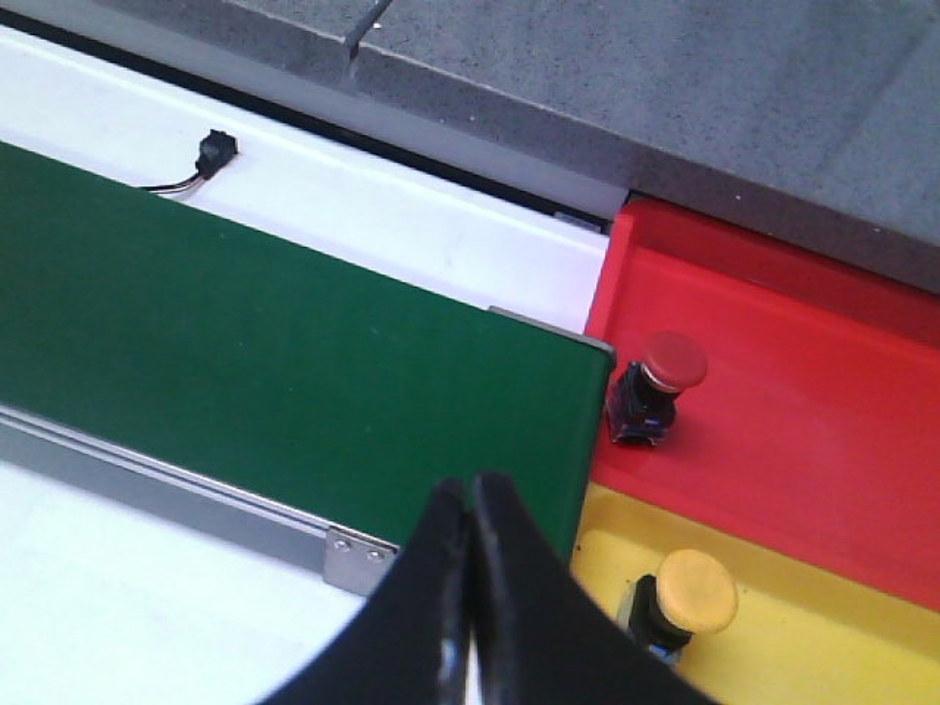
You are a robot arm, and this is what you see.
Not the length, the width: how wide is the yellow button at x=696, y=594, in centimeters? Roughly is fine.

4 cm

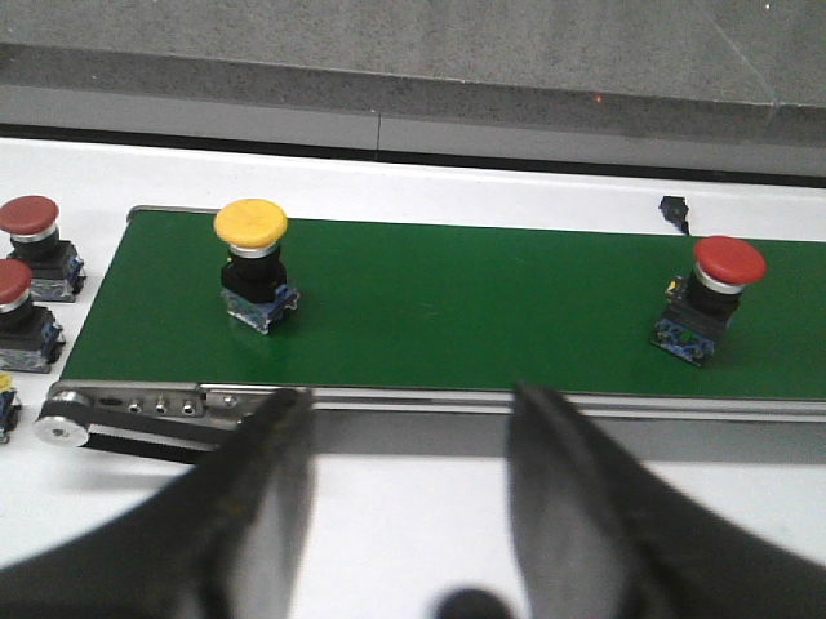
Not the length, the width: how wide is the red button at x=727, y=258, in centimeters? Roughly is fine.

4 cm

